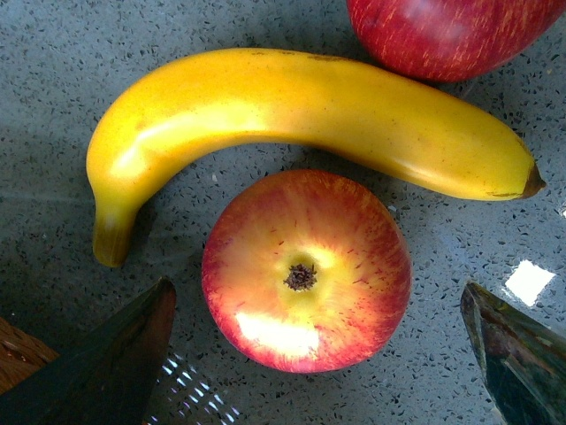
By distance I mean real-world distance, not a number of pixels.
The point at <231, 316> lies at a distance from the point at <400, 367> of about 0.099 metres.
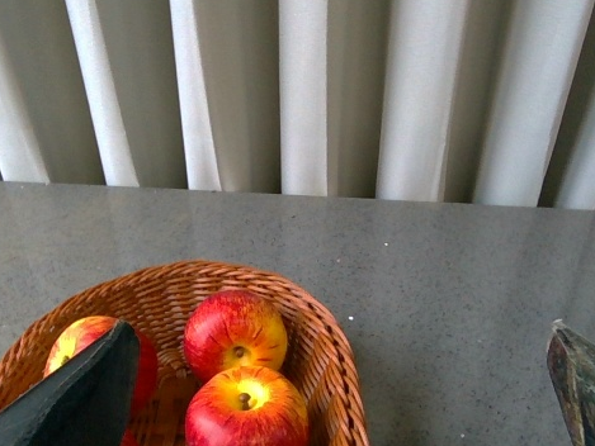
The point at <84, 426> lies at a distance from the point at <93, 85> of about 0.631 metres.
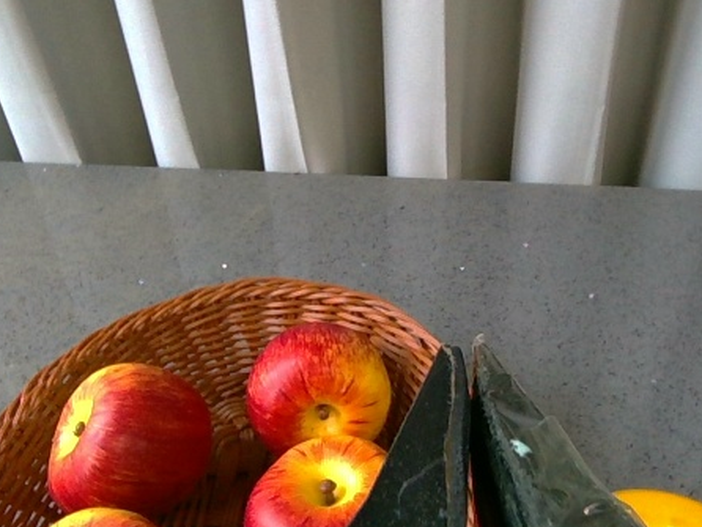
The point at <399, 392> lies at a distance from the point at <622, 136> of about 0.407 metres.
